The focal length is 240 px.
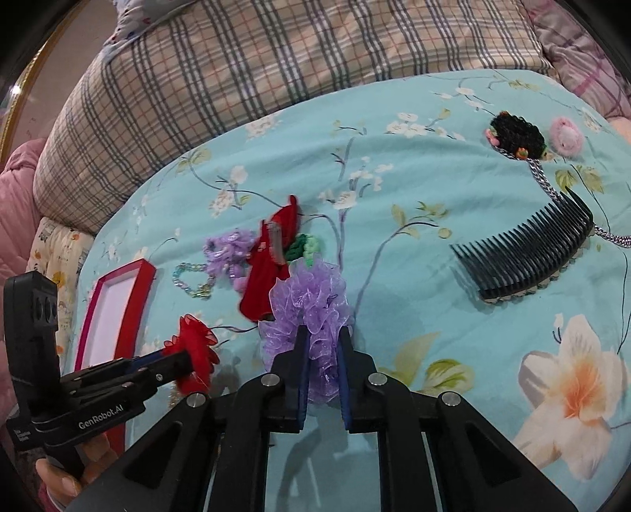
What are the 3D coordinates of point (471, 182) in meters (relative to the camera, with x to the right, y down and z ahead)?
(0.125, -0.072, 0.164)

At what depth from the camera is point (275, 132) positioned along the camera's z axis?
313 mm

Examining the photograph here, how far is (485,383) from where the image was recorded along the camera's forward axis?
9.8 centimetres

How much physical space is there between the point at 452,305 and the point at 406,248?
55mm

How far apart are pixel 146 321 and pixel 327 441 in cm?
26.8

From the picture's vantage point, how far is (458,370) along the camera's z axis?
0.110 meters

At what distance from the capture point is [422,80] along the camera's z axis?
0.262m

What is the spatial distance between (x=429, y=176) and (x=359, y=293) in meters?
0.120

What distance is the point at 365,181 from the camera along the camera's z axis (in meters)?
0.215

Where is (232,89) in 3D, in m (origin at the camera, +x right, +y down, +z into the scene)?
(-0.147, -0.303, 0.304)

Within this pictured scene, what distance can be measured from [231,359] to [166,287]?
15.6 cm

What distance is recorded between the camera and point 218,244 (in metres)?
0.246

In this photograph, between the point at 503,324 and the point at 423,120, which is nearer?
the point at 503,324

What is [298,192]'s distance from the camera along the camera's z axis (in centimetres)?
25.2

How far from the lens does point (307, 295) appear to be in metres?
0.122

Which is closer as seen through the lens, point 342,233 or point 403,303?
point 403,303

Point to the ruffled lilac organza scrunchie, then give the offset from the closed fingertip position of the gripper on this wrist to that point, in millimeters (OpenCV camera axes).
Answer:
(310, 311), offset (-6, -17, -13)

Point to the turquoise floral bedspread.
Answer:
(434, 189)

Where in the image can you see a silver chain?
(548,185)

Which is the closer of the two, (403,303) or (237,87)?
(403,303)
